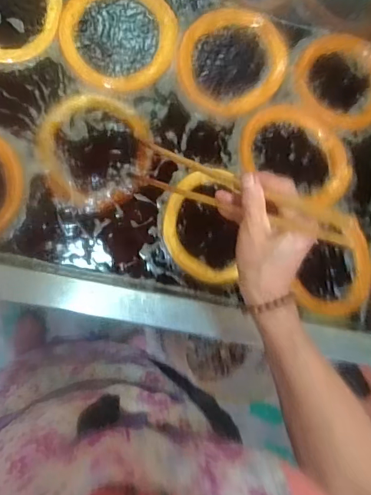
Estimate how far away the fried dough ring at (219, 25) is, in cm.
68.9
